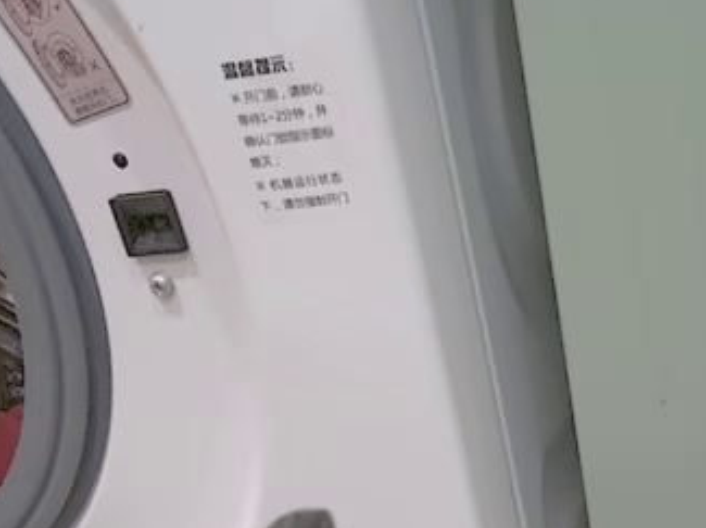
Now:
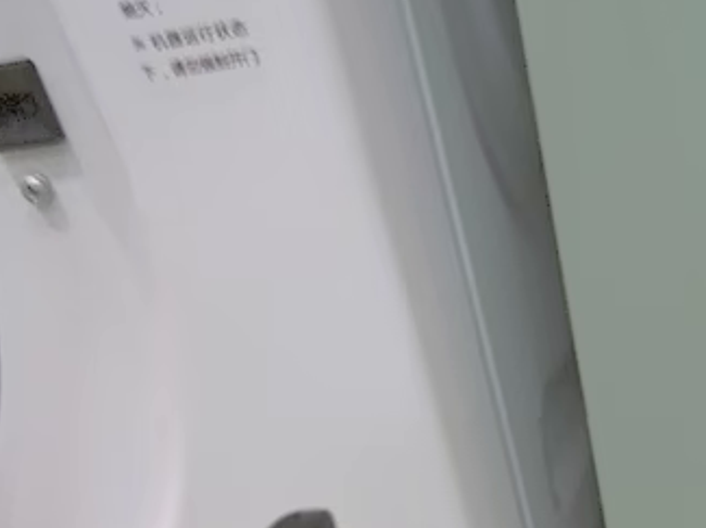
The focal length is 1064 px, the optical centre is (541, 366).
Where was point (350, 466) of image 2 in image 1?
[389, 509]
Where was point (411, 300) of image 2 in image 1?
[449, 376]
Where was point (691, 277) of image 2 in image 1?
[662, 361]
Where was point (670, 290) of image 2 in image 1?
[645, 371]
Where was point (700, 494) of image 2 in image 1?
out of view
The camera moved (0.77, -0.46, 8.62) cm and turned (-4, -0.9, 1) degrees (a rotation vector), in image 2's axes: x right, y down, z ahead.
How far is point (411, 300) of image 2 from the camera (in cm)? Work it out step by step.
Match in image 1: (449, 376)
Lens distortion: small
With the camera's turn undone = (449, 376) rotated by (4, 0.9, -1) degrees = (465, 303)
Parallax in x = 465 - 411 = 54 px
Pixels from centre = 465 - 541 = -76 px
Depth = (focal length × move right - pixels from centre × move ahead) / parallax = (1064 × 0.77 - (-76) × 8.62) / 54 = (819.28 - (-655.12)) / 54 = 1474.4 / 54 = 27.3 cm
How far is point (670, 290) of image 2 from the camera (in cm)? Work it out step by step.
Match in image 1: (645, 371)
Lens distortion: small
With the camera's turn undone = (645, 371) rotated by (4, 0.9, -1) degrees = (662, 295)
Parallax in x = 662 - 670 = -8 px, too small to triangulate
Depth by eye ≈ 26.7 cm
